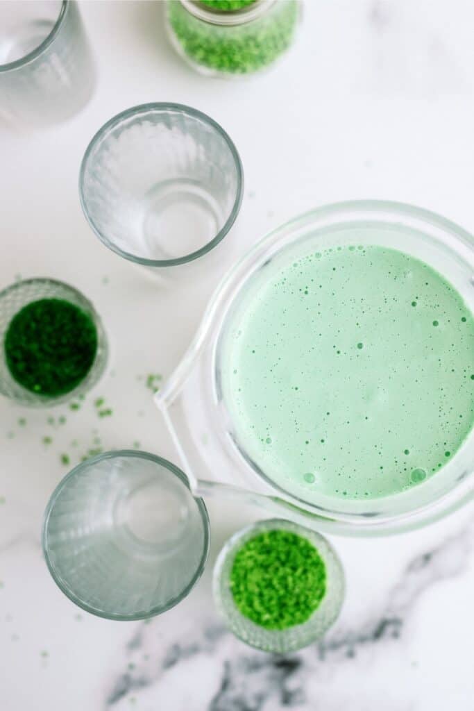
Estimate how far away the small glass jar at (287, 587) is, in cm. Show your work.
Opposite edges: (278, 519), (278, 654)
True span ≈ 7.1 cm
Span in pixels = 654 − 519 = 135 px
Focal length ≈ 1180 px
Depth = focal length × true span ÷ span in pixels = 1180 × 7.1 ÷ 135 = 62.1 cm
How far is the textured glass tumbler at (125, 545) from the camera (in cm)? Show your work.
Opposite edges: (125, 449), (125, 620)
True span ≈ 9.0 cm
Span in pixels = 620 − 449 = 171 px
Depth = focal length × true span ÷ span in pixels = 1180 × 9.0 ÷ 171 = 62.1 cm
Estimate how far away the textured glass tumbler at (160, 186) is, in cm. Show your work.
Opposite edges: (160, 102), (160, 269)
True span ≈ 8.6 cm
Span in pixels = 269 − 102 = 167 px
Depth = focal length × true span ÷ span in pixels = 1180 × 8.6 ÷ 167 = 60.8 cm
